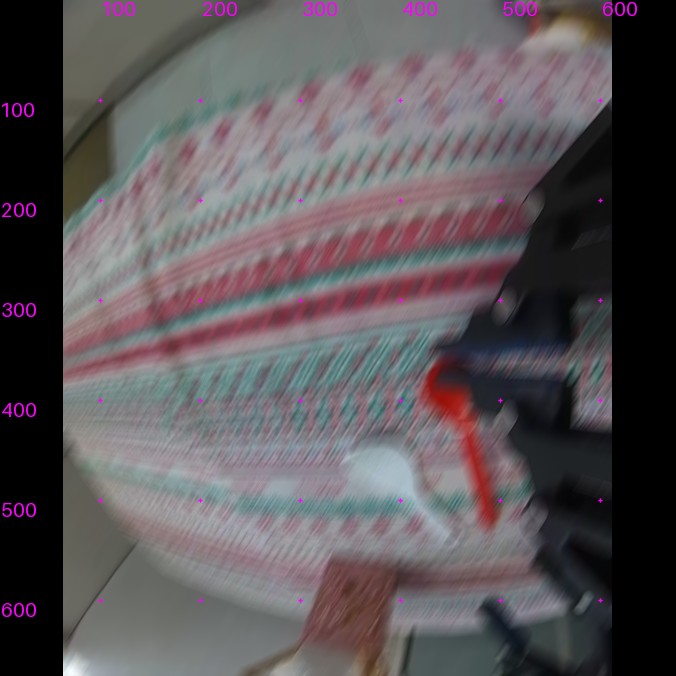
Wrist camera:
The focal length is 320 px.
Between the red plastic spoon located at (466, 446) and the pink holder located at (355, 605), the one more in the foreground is the red plastic spoon.
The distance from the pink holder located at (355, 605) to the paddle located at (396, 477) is 5.6 in.
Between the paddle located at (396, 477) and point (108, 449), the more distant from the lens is point (108, 449).
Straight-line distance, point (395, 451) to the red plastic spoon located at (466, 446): 2.4 in.
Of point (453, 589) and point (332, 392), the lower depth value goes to point (332, 392).
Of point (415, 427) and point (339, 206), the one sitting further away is point (415, 427).
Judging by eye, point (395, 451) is 7.8 in from the camera.
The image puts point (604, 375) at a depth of 5.7 in.
